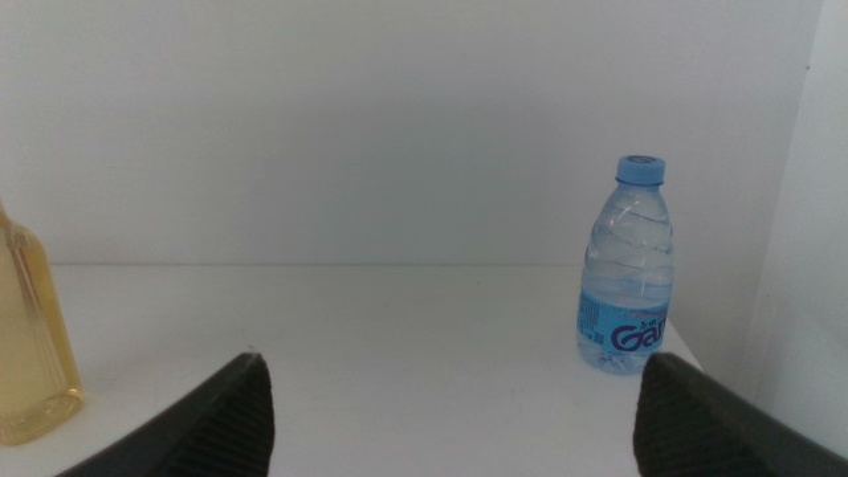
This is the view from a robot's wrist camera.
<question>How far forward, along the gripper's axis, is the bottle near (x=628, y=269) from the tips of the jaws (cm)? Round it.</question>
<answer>30 centimetres.</answer>
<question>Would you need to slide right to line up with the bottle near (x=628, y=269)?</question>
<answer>Yes.</answer>
